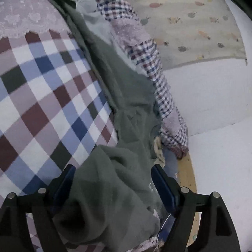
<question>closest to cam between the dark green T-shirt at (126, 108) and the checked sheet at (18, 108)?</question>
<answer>Looks like the checked sheet.</answer>
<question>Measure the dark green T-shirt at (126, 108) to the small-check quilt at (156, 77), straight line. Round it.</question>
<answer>approx 65 cm</answer>
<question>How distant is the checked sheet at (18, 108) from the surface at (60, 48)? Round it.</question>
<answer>About 13 cm.</answer>
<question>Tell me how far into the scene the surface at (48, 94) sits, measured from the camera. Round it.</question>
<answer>Maybe 12 cm.</answer>
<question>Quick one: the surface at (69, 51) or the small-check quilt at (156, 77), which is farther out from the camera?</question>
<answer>The farther one is the small-check quilt at (156, 77).</answer>
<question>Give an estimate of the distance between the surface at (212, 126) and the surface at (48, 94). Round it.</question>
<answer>Roughly 204 cm in a straight line.</answer>
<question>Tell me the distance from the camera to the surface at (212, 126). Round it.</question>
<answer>I'd estimate 153 cm.</answer>
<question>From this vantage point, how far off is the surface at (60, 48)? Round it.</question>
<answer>The camera is 15 cm from the surface at (60, 48).</answer>
